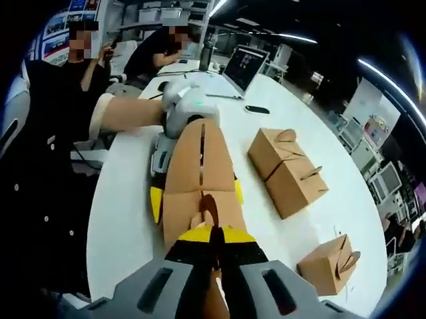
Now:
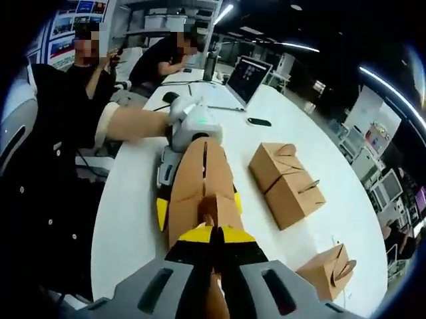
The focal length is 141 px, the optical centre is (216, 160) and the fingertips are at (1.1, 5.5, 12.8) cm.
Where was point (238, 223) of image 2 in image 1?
[238, 218]
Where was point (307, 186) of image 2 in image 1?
[309, 173]
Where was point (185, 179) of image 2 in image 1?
[181, 168]
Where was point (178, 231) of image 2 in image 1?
[172, 222]
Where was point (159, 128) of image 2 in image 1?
[154, 116]
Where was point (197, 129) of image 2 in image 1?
[193, 111]
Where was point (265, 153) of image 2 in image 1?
[264, 138]
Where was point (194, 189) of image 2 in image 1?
[191, 179]
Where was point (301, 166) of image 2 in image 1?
[302, 152]
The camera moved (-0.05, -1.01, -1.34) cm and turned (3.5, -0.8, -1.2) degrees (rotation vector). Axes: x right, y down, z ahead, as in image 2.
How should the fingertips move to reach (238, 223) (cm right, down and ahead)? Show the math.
Same point in image 1: (238, 218)
Lens distortion: small
Without the rotation = (238, 218) rotated by (-3.5, 0.8, 1.2) degrees = (239, 229)
Parallax in y = 229 - 223 = 6 px, too small to triangulate
Estimated depth ≈ 13.2 cm
Right of the camera ≈ 2.2 cm
Down from the camera ≈ 6.4 cm
From the fingertips = (right, down, depth) - fingertips = (2.2, 6.4, 13.2) - (1.1, 5.5, 12.8) = (1.1, 0.9, 0.4) cm
Between the fingers? yes
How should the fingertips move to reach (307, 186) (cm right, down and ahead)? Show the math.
Same point in image 1: (309, 173)
Lens distortion: too large to triangulate
Estimated depth ≈ 23.8 cm
Right of the camera ≈ 18.3 cm
Down from the camera ≈ 5.3 cm
From the fingertips = (right, down, depth) - fingertips = (18.3, 5.3, 23.8) - (1.1, 5.5, 12.8) = (17.2, -0.2, 11.0) cm
Between the fingers? no
